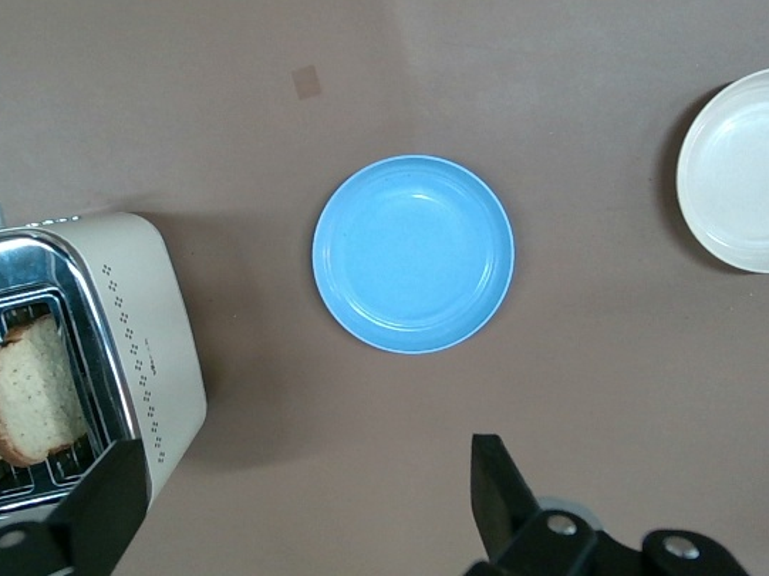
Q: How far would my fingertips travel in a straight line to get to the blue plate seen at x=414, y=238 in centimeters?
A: About 40.7 cm.
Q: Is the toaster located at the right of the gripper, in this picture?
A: No.
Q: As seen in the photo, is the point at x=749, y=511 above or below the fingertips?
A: In the photo, the point at x=749, y=511 is below the fingertips.
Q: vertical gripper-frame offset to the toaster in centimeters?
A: I'd say 1.6 cm up.
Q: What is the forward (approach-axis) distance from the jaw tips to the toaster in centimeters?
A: Close to 24.9 cm.
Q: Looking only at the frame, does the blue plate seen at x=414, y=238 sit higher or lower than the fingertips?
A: The blue plate seen at x=414, y=238 is higher in the frame.
